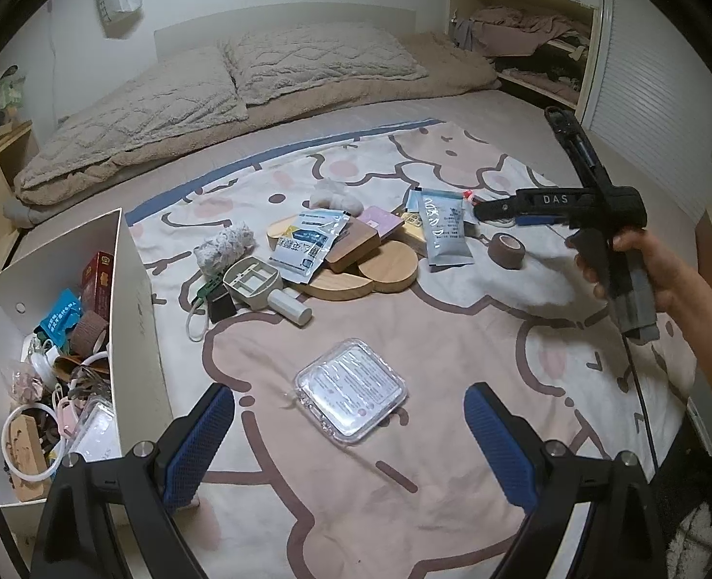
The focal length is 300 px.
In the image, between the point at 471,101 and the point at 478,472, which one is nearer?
the point at 478,472

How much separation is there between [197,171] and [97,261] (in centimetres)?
40.6

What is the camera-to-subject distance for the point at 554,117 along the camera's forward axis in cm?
18.7

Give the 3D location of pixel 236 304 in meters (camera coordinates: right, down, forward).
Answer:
(-0.129, 0.015, 0.302)

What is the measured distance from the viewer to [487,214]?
0.824 ft

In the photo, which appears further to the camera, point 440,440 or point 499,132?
point 499,132

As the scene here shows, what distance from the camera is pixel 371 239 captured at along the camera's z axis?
0.31 metres

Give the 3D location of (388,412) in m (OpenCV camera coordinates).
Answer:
(0.026, 0.096, 0.219)

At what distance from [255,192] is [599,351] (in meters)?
0.52

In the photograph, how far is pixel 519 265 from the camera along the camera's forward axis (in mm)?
336

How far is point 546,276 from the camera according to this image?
327mm

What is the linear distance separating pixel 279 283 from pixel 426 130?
0.49 m

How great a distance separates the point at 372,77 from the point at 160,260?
86.9 cm

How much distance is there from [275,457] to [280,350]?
0.328 feet

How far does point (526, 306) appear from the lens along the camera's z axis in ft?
0.96

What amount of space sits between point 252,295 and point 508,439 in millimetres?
261

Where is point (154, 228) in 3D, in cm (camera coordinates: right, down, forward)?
(-31.6, -10.1, 38.4)

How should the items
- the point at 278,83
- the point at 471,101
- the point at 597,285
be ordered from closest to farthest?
the point at 597,285 → the point at 278,83 → the point at 471,101

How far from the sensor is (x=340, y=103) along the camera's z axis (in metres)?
0.79

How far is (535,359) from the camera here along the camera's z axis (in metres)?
0.25

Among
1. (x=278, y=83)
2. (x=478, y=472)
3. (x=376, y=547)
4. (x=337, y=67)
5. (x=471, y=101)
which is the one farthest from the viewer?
(x=471, y=101)

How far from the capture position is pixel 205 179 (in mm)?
469

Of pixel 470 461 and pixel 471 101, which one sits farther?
pixel 471 101
